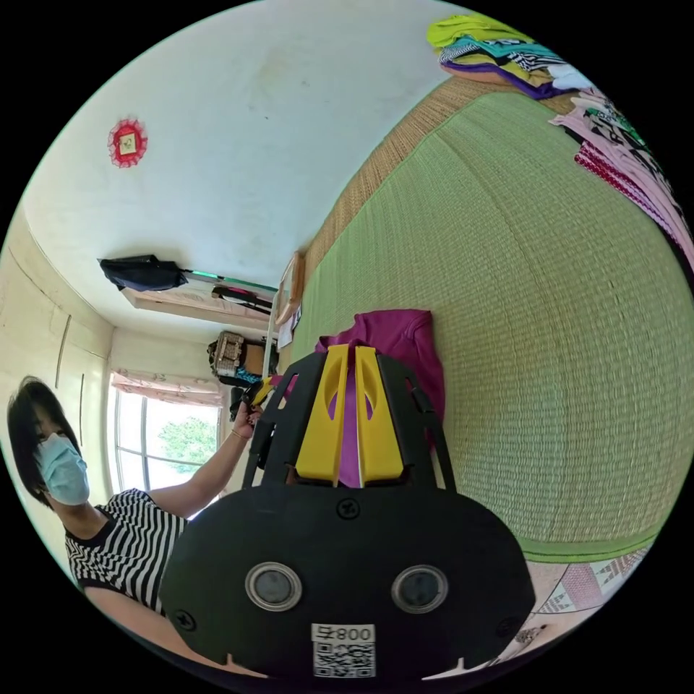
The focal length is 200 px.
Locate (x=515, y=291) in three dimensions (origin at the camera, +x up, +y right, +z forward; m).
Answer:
(0.070, 0.184, 0.172)

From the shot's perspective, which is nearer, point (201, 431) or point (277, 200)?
point (277, 200)

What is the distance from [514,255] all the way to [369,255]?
0.359 metres

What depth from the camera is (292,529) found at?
0.128 feet

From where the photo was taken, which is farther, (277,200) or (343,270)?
(277,200)

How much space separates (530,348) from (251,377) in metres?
2.722

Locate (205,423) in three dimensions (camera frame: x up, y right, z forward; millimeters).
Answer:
(-1043, -2193, 2526)

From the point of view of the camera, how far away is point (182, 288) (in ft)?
4.294

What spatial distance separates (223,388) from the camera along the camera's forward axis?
2.631 m

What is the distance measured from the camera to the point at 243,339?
245.7 cm

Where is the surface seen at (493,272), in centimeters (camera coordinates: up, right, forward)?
(9.9, 17.5, 19.7)

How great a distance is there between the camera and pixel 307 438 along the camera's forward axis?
69mm

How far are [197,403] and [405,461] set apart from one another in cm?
326.4

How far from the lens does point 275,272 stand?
48.59 inches

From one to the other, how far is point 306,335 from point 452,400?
0.677 m

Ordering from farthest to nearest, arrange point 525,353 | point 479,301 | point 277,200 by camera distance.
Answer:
point 277,200, point 479,301, point 525,353

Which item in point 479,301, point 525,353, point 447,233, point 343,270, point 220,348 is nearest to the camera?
point 525,353

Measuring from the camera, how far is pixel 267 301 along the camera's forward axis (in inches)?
56.11

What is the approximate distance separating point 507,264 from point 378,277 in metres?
0.280

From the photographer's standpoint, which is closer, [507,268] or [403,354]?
[507,268]

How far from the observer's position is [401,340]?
0.309 meters

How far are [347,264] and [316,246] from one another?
0.448 meters

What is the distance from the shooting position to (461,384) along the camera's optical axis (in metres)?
0.224
